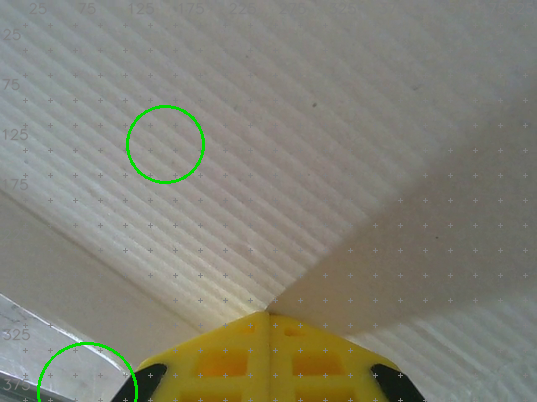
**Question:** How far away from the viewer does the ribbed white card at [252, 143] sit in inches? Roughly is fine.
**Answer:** Approximately 3 inches.

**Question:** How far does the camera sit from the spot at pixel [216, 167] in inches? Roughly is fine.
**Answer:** Approximately 3 inches.

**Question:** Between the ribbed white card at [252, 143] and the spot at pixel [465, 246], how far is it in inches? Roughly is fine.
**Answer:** Approximately 2 inches.

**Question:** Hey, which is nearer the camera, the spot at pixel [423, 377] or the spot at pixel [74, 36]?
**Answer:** The spot at pixel [74, 36].

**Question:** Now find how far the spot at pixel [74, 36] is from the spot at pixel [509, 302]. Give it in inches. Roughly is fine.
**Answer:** Approximately 5 inches.

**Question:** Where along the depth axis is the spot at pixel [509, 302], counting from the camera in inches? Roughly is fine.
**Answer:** Approximately 3 inches.

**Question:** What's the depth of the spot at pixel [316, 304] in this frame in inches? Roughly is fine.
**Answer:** Approximately 3 inches.

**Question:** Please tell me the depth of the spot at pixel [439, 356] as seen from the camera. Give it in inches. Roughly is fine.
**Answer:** Approximately 3 inches.

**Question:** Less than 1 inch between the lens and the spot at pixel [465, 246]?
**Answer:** No.

